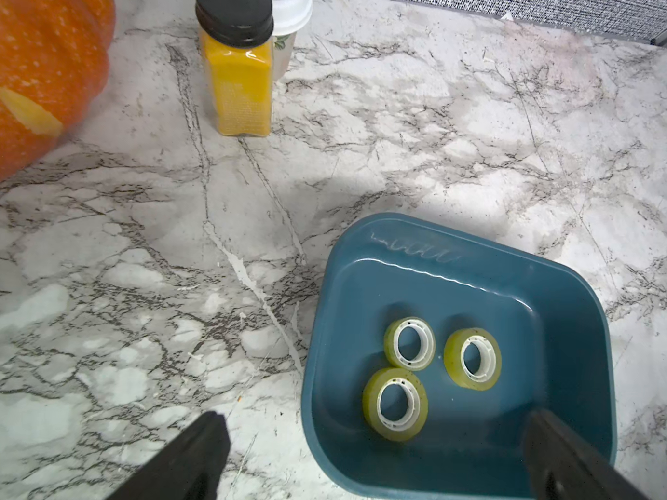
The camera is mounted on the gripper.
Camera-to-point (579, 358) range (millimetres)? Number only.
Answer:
260
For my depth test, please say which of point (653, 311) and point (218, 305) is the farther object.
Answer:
point (653, 311)
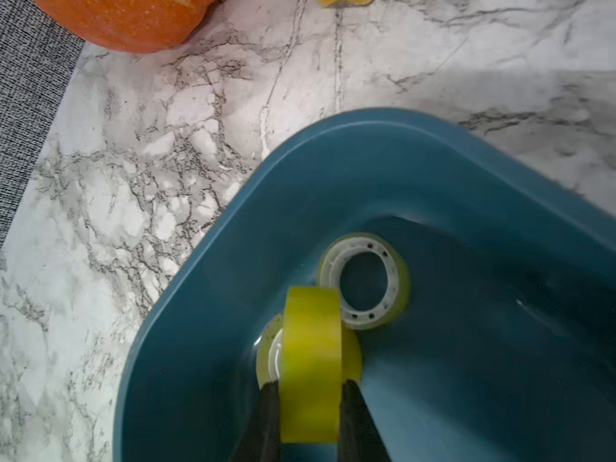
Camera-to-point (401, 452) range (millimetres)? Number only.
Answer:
124
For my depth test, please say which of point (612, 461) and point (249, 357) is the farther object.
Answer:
point (249, 357)
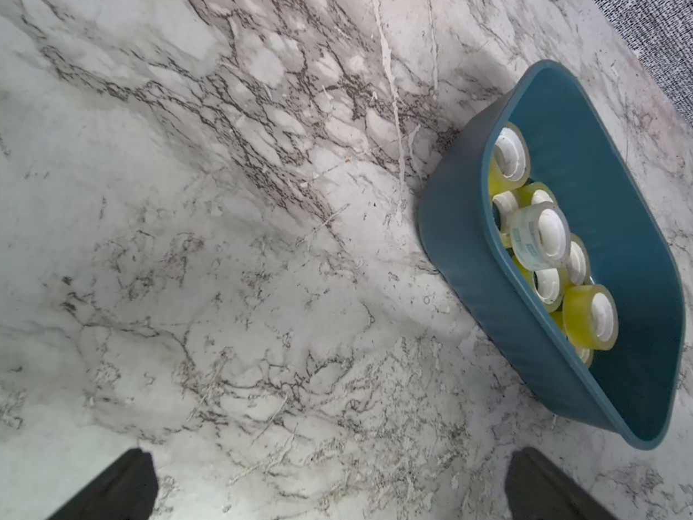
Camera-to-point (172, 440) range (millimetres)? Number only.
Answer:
159
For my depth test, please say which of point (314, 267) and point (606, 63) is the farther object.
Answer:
point (606, 63)
